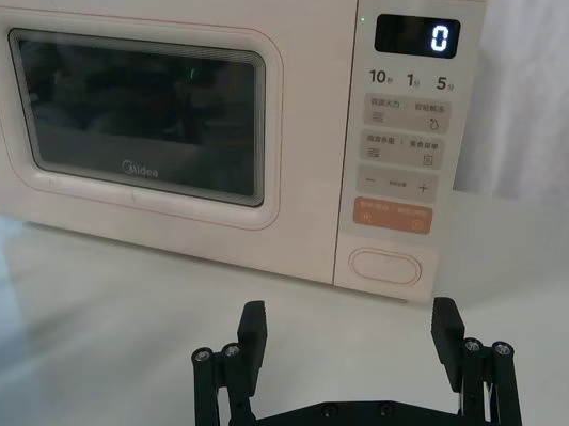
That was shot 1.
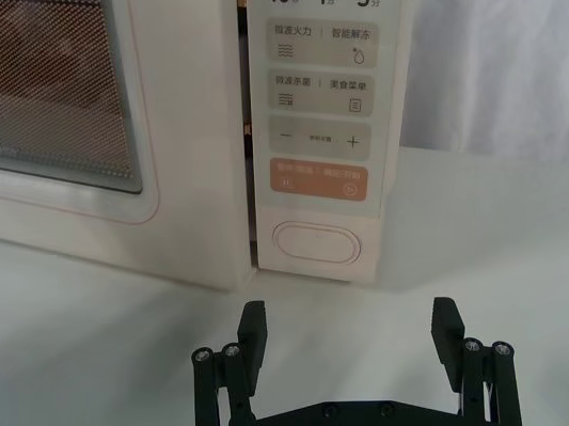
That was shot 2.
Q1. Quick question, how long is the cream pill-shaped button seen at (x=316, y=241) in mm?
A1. About 57 millimetres.

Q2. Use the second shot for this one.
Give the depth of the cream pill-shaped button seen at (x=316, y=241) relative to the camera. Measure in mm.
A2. Maybe 273 millimetres.

